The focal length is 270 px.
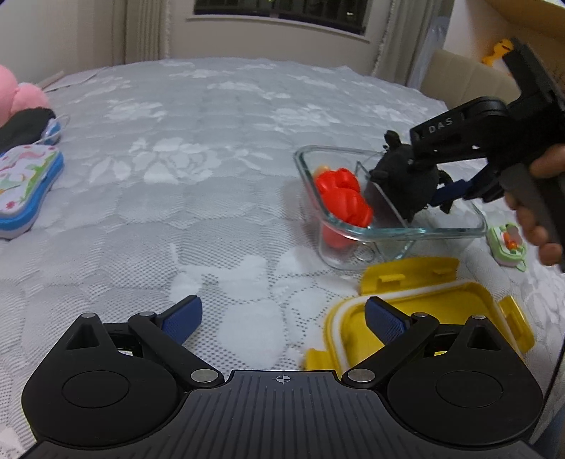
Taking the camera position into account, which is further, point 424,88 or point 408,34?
point 408,34

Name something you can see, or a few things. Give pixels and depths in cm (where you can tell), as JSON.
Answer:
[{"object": "dark cloth", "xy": [22, 127]}, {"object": "blue-edged case", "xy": [23, 187]}, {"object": "small green toy", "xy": [506, 243], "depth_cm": 25.6}, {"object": "clear glass container", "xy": [357, 233]}, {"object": "yellow lid", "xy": [451, 306], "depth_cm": 19.9}, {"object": "white patterned bedcover", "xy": [197, 184], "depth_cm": 27.5}]

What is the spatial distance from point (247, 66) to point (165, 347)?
3.382 ft

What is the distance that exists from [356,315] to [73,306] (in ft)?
0.708

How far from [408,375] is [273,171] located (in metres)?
0.284

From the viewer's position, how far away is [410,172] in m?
0.223

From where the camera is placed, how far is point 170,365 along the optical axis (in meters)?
0.063

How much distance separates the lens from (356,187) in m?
0.245

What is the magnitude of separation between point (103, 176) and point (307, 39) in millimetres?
2035

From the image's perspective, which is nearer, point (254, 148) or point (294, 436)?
point (294, 436)

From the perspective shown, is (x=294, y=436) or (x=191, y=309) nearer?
(x=294, y=436)

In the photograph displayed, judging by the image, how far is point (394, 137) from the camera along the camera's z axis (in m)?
0.245

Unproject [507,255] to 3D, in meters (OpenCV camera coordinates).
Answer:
(0.285, 0.031, 0.247)

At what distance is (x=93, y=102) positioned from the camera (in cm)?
47.7

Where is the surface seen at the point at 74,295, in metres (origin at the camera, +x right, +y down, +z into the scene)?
(-0.162, 0.051, 0.157)

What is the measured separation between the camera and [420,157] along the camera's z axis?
0.628 feet

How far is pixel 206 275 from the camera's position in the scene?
7.61 inches

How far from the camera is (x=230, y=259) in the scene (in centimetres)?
20.8
